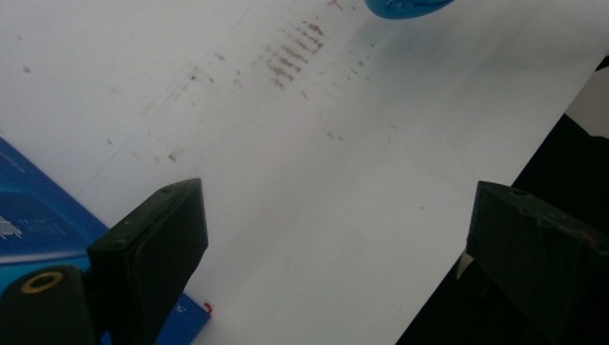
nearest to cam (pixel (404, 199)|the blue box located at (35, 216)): blue box located at (35, 216)
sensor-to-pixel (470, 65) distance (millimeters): 306
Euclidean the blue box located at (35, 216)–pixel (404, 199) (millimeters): 285
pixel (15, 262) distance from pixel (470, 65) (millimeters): 378
